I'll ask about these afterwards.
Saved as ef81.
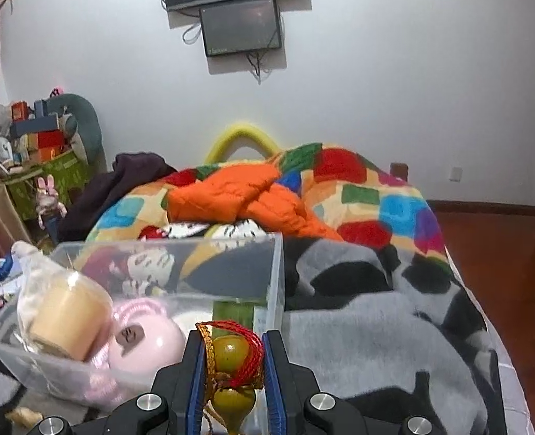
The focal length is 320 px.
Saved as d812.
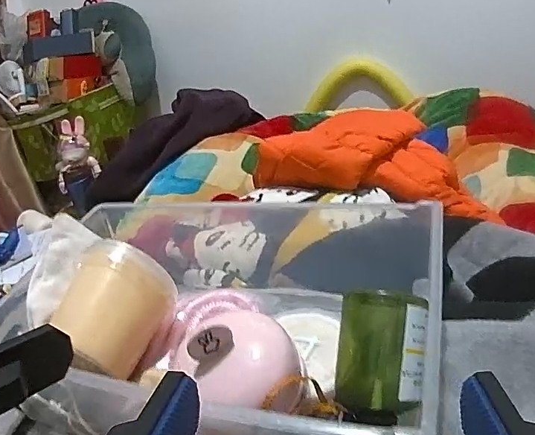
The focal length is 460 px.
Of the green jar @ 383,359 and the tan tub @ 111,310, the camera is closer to the green jar.
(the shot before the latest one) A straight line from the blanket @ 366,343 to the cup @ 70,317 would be 0.249 m long.
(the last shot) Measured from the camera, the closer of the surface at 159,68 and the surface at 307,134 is the surface at 307,134.
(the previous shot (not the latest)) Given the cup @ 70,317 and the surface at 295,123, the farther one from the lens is the surface at 295,123.
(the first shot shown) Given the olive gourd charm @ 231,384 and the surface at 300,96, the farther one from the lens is the surface at 300,96.
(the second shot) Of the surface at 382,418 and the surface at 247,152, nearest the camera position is the surface at 382,418.
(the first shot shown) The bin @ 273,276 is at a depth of 0.235 m.
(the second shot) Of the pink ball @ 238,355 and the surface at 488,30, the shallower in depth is the pink ball @ 238,355.
